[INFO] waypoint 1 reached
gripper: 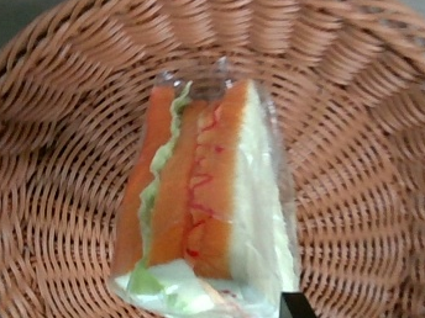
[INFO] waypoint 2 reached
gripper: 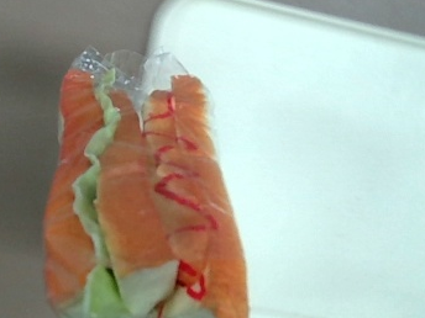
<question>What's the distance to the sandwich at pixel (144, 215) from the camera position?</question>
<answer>10.9 cm</answer>
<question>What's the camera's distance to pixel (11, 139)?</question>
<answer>36.2 cm</answer>
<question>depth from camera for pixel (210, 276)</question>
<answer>10.6 cm</answer>
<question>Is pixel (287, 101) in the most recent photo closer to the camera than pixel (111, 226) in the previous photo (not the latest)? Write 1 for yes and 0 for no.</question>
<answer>0</answer>
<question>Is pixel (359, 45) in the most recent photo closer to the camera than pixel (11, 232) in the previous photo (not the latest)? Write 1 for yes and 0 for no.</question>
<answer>0</answer>
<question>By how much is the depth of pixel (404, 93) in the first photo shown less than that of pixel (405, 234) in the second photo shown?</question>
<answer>18.8 cm</answer>
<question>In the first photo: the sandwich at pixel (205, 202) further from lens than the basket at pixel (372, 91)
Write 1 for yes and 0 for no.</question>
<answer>0</answer>
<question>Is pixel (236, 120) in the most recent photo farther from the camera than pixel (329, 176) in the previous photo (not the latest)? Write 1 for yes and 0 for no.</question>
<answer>1</answer>
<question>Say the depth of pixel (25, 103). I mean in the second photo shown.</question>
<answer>35.6 cm</answer>
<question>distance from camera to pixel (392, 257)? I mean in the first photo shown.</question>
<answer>27.7 cm</answer>
